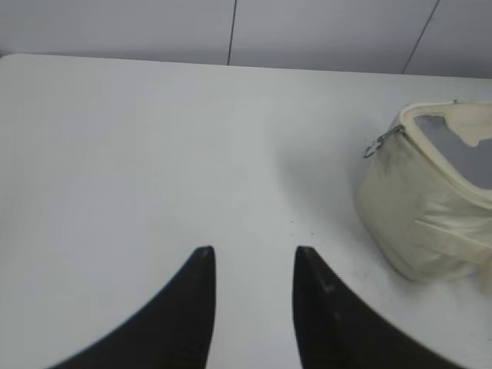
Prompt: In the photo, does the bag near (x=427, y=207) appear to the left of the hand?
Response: nope

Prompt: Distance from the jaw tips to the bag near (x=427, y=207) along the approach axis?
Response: 23.7 centimetres

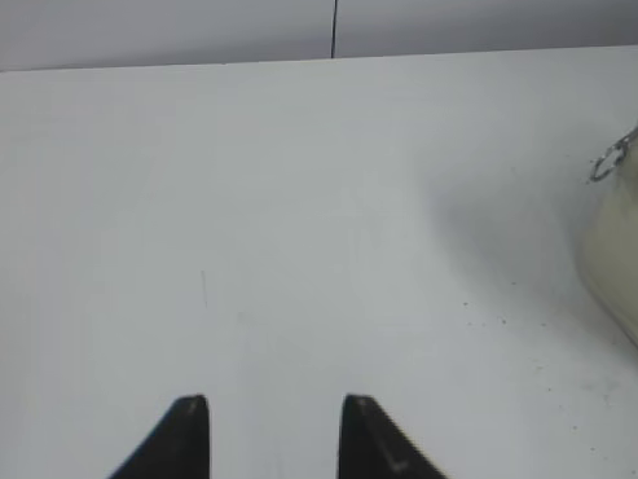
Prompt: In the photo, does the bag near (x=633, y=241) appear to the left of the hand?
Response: nope

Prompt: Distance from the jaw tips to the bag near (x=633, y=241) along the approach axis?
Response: 28.0 centimetres

